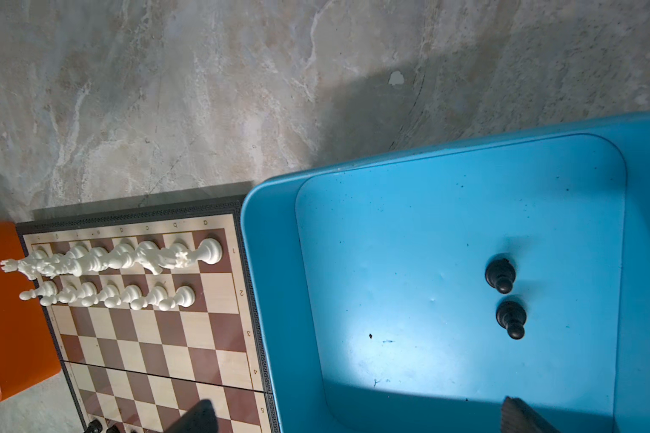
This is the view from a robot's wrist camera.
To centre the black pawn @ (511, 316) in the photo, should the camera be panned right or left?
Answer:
right
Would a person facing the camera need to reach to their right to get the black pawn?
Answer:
no
